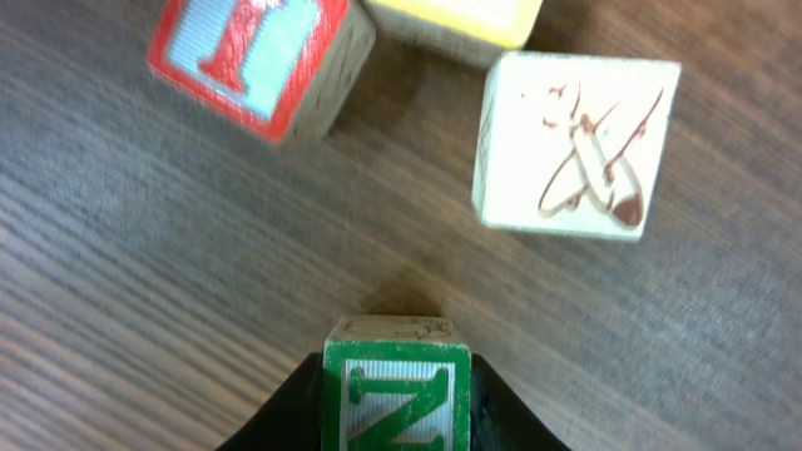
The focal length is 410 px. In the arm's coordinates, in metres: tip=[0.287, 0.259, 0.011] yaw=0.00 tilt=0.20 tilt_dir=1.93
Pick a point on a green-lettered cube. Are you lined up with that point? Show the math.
Green-lettered cube: at (396, 357)
Spot straight below the gripper: (396, 373)
Offset right in the image ≈ 0.001 m
Offset up in the image ≈ 0.013 m
Image right, in the arm's axes = (cos(yaw), sin(yaw)) = (cos(0.00), sin(0.00)) = (1.000, 0.000)
Image up, in the arm's axes = (-sin(yaw), cos(yaw)) = (0.000, 1.000)
Move = offset right × image right + offset up × image up = 0.001 × (1.000, 0.000) + 0.013 × (0.000, 1.000) = (0.001, 0.013) m
Goal = tip + move = (0.287, 0.259) + (0.001, 0.013) = (0.288, 0.272) m
Length of the move = √(0.001² + 0.013²) = 0.013 m
Lined up (within 0.02 m)? 0.013 < 0.02, so yes
